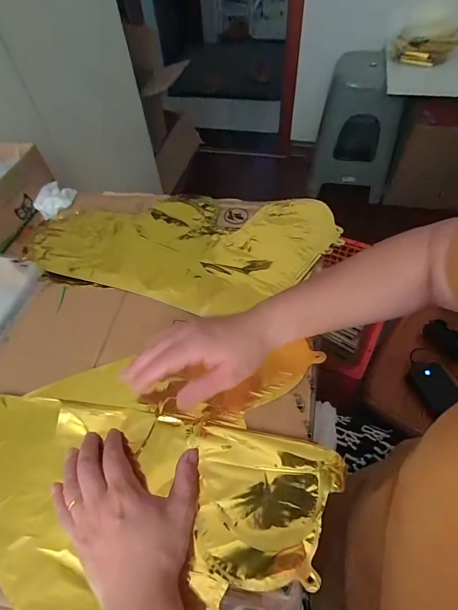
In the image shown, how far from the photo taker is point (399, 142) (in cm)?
163.4

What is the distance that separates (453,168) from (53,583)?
6.928ft

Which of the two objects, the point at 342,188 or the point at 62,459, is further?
the point at 342,188

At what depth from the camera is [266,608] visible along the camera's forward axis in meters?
0.238

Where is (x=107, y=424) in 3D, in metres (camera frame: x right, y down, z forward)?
(-0.127, 0.126, 0.330)

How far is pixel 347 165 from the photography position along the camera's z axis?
177.1 cm

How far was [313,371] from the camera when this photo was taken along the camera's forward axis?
362 mm

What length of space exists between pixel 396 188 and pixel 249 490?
1966 mm

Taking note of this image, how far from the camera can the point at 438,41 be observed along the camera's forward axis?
1553 millimetres

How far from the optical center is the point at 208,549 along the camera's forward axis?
25.9 centimetres

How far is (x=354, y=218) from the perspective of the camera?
2.043 metres

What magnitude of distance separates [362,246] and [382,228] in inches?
54.30

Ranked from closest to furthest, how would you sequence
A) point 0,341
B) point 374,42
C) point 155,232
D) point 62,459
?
point 62,459
point 0,341
point 155,232
point 374,42

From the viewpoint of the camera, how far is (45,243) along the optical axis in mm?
496

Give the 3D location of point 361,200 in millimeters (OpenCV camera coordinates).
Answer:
(756, -581, 1951)

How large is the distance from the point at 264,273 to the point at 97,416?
10.58 inches

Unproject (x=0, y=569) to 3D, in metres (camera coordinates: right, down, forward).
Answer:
(-0.196, 0.227, 0.256)

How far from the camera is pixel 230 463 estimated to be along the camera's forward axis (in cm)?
30.0

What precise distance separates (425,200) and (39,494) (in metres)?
2.176

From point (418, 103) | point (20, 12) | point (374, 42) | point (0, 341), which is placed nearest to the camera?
point (0, 341)

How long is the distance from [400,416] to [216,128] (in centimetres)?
203.3

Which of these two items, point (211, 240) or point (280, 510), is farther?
point (211, 240)

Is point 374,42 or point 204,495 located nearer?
point 204,495
